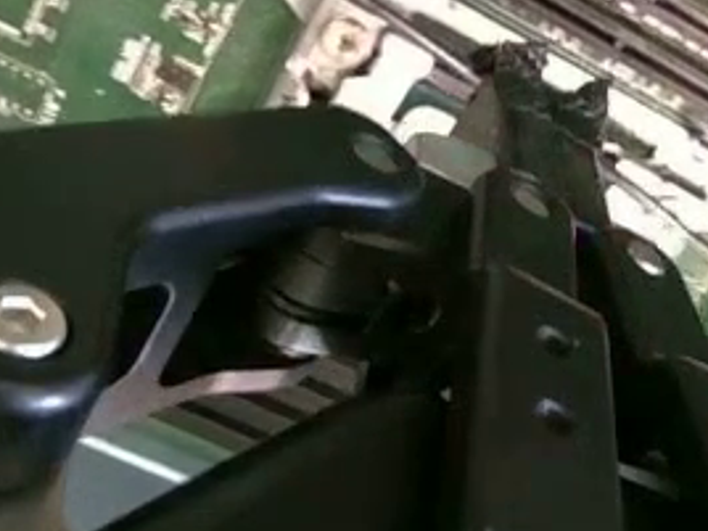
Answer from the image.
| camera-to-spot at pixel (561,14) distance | 17.6 cm |
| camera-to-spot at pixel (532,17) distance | 17.8 cm |
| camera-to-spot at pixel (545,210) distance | 11.7 cm |
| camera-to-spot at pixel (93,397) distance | 7.5 cm |
